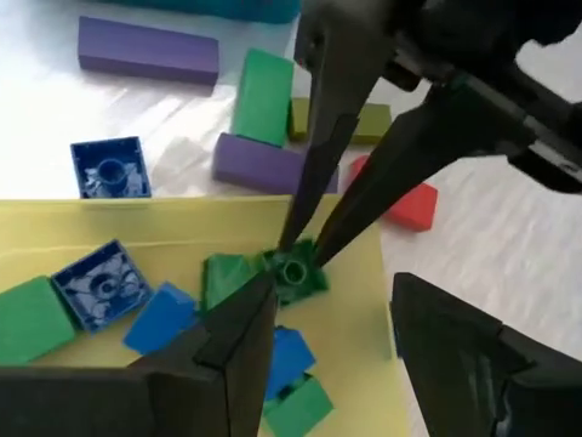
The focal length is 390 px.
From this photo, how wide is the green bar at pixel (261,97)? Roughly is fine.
about 3 cm
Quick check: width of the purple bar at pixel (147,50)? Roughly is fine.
about 3 cm
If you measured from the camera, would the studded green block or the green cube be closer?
the green cube
